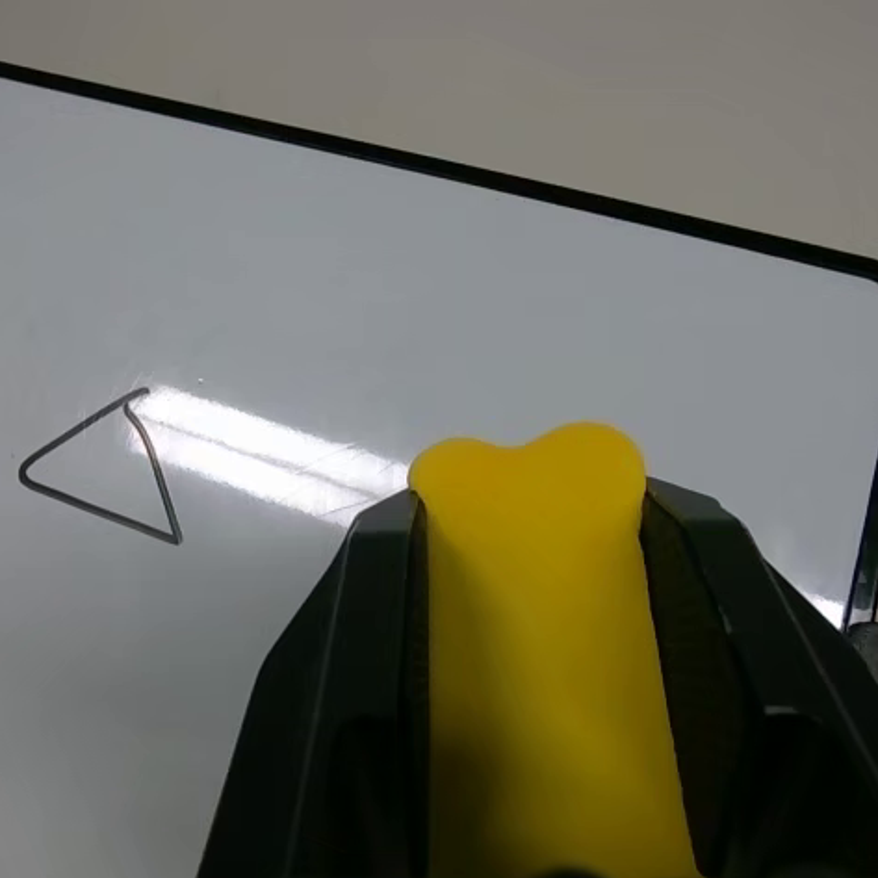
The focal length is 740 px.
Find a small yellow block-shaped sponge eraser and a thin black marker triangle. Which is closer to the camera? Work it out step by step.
Small yellow block-shaped sponge eraser: pixel (550, 734), depth ≈ 8.3 cm
Thin black marker triangle: pixel (171, 537), depth ≈ 15.6 cm
Compare the depths: 8.3 < 15.6
Answer: small yellow block-shaped sponge eraser
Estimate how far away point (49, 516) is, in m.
0.160
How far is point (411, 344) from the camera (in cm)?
16.1
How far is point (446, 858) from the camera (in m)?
0.078
